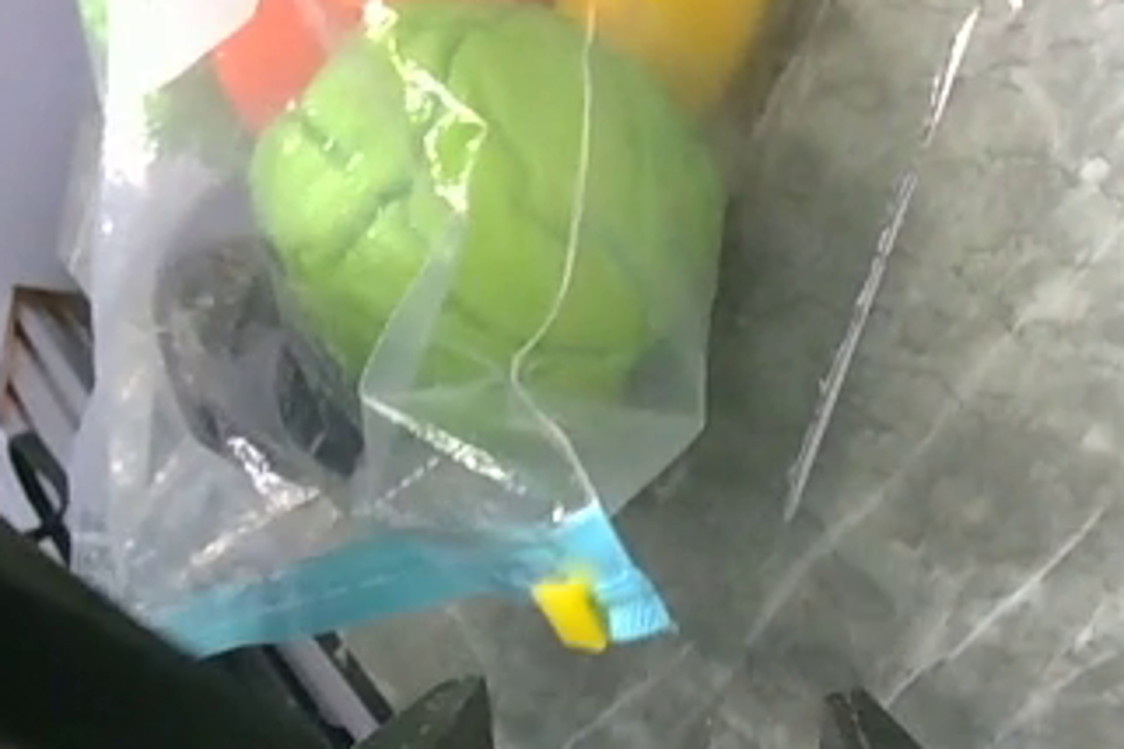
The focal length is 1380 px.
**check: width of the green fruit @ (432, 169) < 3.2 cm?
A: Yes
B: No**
B: No

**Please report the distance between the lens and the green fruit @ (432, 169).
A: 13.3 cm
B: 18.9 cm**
B: 18.9 cm

